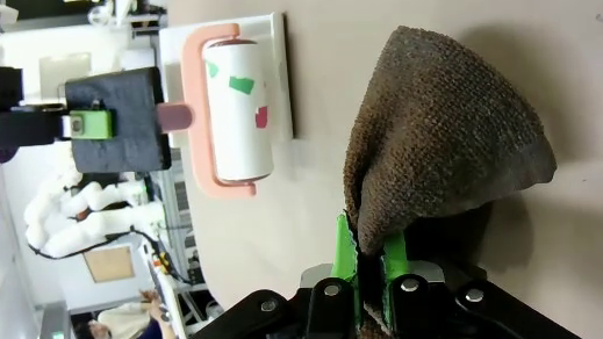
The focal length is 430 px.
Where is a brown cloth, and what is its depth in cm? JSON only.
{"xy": [445, 141], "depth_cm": 12.0}
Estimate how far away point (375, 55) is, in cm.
25.6
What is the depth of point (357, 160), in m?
0.135
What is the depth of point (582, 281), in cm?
15.5
